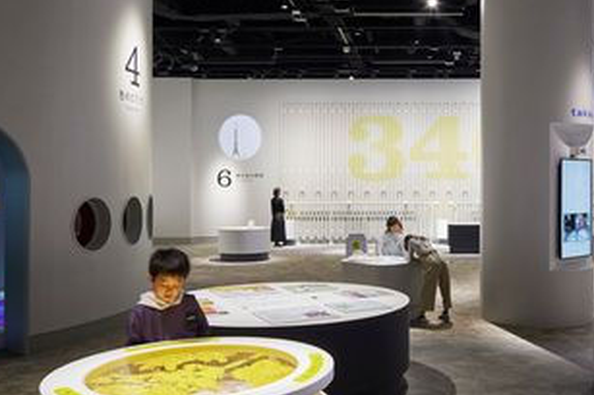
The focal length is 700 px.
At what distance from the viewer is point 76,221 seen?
9292 mm

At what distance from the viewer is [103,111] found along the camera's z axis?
9684mm

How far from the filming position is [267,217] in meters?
21.5

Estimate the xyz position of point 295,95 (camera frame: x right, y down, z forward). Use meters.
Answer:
(0.05, -3.00, 21.31)

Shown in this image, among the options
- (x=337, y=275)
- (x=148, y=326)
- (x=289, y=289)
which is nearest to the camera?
(x=148, y=326)

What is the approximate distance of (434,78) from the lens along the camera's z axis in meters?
21.2

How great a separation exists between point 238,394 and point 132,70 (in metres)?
8.35

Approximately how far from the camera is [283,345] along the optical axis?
357 centimetres

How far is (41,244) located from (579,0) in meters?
7.40

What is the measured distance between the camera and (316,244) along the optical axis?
2099 centimetres

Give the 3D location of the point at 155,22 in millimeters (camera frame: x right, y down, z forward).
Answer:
(-2932, -3746, 16092)

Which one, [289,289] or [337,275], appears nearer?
[289,289]

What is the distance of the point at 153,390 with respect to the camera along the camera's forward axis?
2.95 m

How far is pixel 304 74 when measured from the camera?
21.9 metres

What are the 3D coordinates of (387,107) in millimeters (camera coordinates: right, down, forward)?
(2777, -2661, 20788)

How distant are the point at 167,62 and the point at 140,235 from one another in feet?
36.0

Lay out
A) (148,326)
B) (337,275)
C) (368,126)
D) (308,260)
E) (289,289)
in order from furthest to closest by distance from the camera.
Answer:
(368,126)
(308,260)
(337,275)
(289,289)
(148,326)

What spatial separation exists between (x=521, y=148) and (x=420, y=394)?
415 cm

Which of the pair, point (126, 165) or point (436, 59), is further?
point (436, 59)

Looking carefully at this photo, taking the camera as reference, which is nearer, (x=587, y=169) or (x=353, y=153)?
(x=587, y=169)

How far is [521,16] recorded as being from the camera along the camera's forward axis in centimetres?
906

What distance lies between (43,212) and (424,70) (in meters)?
14.5

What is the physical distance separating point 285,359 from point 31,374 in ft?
16.8
